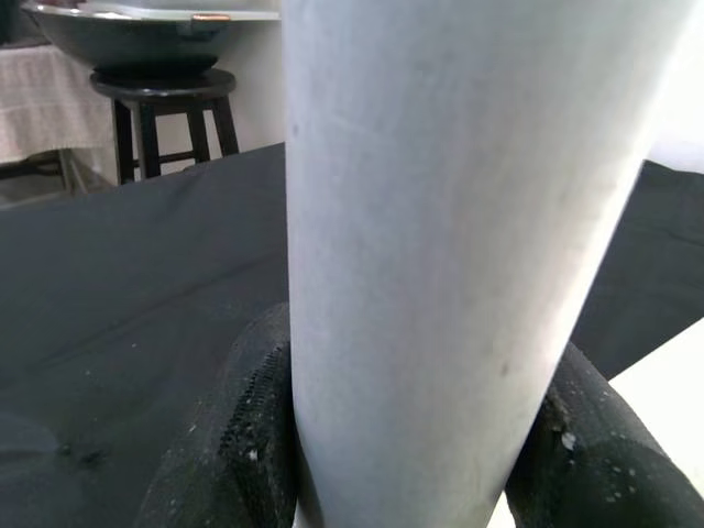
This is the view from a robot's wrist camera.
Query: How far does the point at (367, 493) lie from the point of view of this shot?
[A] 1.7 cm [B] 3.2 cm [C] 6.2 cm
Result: C
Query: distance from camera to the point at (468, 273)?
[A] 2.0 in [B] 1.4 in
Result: A
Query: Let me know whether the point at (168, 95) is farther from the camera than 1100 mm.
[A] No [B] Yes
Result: A
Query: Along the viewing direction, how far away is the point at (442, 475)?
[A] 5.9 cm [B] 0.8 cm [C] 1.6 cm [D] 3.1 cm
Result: A
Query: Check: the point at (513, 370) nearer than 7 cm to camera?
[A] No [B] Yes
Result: B
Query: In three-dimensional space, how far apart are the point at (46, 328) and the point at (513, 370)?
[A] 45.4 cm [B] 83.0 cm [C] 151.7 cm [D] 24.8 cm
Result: D
